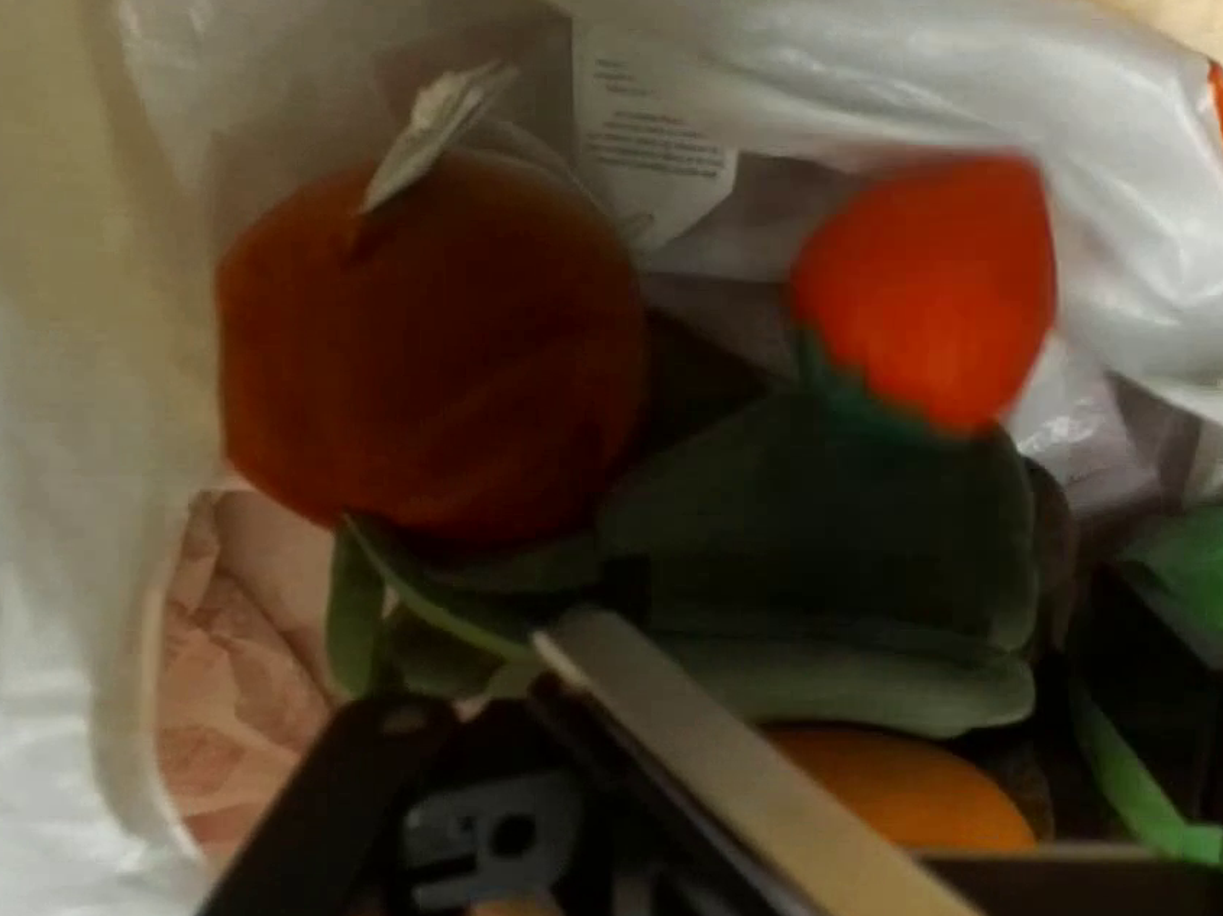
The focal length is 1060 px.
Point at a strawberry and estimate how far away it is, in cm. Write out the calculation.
Location: (935, 284)
Edge pixels: (874, 393), (996, 155)
Size in the image = √((996 − 874)² + (393 − 155)²) = 267 px
Real size ≈ 4.1 cm
Distance from the camera = focal length × real size ÷ size in the image = 1060 × 4.1 ÷ 267 = 16.3 cm
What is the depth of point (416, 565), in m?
0.160
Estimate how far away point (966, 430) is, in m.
0.174
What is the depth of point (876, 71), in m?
0.157
